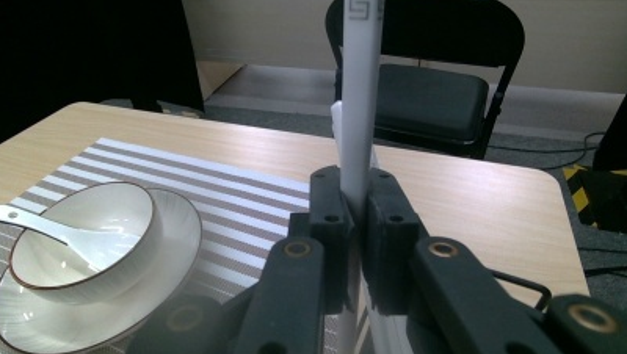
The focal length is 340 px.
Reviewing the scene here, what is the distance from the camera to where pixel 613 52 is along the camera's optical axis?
119.4cm

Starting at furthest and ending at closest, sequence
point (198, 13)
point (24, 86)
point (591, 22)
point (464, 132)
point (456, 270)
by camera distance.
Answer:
1. point (198, 13)
2. point (24, 86)
3. point (591, 22)
4. point (464, 132)
5. point (456, 270)

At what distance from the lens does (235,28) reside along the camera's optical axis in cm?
161.2

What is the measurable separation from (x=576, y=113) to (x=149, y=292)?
5.985 feet

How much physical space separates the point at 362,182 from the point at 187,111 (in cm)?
186.7

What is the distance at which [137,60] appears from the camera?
1.500m

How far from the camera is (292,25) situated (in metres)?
1.509

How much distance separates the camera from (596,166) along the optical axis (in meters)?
1.118

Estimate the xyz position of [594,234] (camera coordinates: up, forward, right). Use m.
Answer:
(-0.198, 1.154, 0.972)

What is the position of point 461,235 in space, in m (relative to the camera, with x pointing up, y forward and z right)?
(-0.060, 0.346, 0.152)

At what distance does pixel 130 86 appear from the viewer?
1558 millimetres

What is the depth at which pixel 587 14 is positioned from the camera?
44.98 inches

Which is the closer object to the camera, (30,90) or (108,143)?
(108,143)

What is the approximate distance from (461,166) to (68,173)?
53.1 cm

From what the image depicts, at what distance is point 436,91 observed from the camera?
101.2cm

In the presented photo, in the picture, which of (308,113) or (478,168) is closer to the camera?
(478,168)

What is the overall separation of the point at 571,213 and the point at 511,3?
78.8cm
